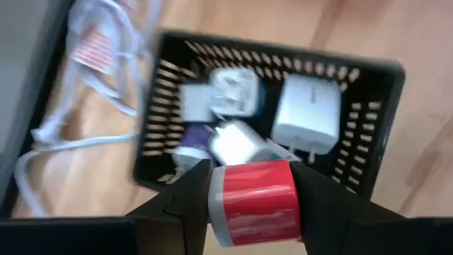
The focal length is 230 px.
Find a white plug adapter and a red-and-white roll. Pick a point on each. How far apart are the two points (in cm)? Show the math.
White plug adapter: at (306, 128), depth ≈ 16.0 cm
Red-and-white roll: at (252, 198), depth ≈ 8.1 cm
Offset in the image plane ≈ 5.2 cm
Depth offset = 16.0 - 8.1 = 7.9 cm
Straight-line distance = sqrt(offset in the image plane^2 + depth offset^2) = sqrt(5.2^2 + 7.9^2) = 9.5 cm
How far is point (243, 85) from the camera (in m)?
0.17
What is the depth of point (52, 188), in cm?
27.5
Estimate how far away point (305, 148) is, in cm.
17.6
